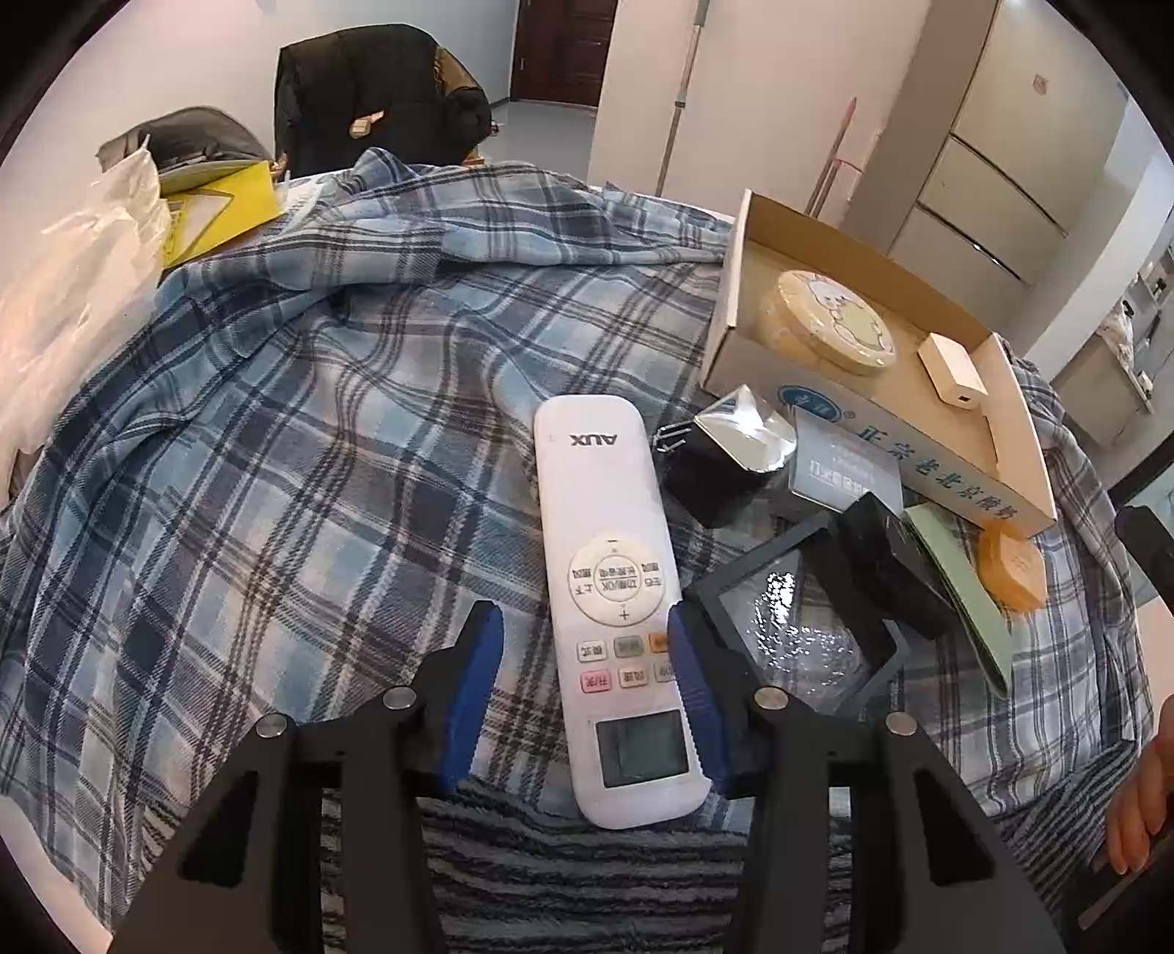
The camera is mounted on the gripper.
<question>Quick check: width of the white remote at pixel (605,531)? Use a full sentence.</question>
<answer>Side to side, the width of the white remote at pixel (605,531) is about 3.8 cm.</answer>
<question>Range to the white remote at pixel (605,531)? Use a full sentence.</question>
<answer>Measured from the camera, the white remote at pixel (605,531) is 13.9 cm away.</answer>
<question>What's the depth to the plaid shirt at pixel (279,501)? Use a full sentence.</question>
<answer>The plaid shirt at pixel (279,501) lies at roughly 14.4 cm from the camera.</answer>
